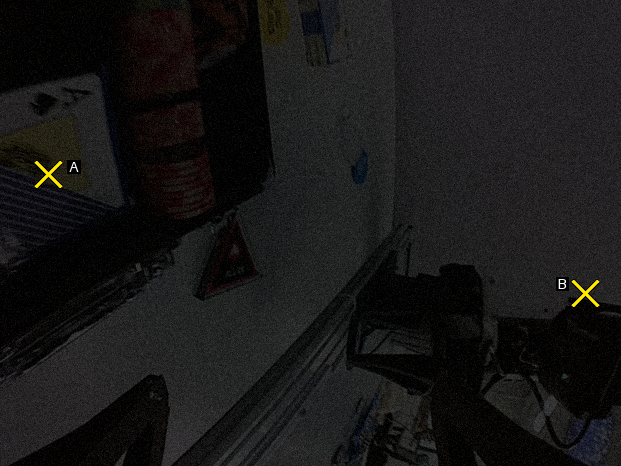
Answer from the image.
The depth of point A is 10.1 centimetres.
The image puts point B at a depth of 52.9 centimetres.
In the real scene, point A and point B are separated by 85.4 centimetres, point to point.
